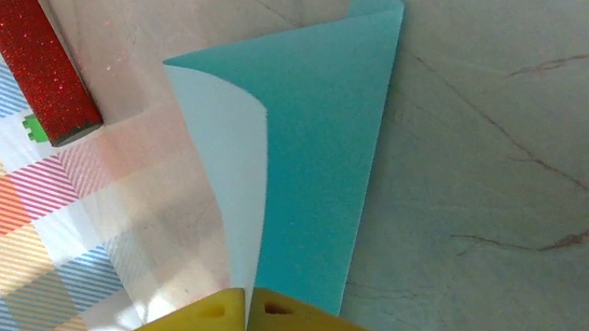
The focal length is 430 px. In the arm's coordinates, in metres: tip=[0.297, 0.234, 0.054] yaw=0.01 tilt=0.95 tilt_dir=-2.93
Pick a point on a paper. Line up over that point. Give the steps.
Paper: pixel (319, 78)
Where the gripper would land: (349, 243)
Error right in the image ≈ -0.008 m
Error up in the image ≈ 0.046 m
Image right, in the arm's axes = (cos(yaw), sin(yaw)) = (cos(0.01), sin(0.01)) = (1.000, 0.010)
Image up, in the arm's axes = (-sin(yaw), cos(yaw)) = (-0.010, 1.000)
Move = error right × image right + error up × image up = -0.008 × (1.000, 0.010) + 0.046 × (-0.010, 1.000) = (-0.008, 0.046) m
Target = tip + move = (0.297, 0.234) + (-0.008, 0.046) = (0.289, 0.280) m
Length of the move = √((-0.008)² + 0.046²) = 0.047 m
Already lined up (within 0.02 m)? 0.047 ≥ 0.02, so no
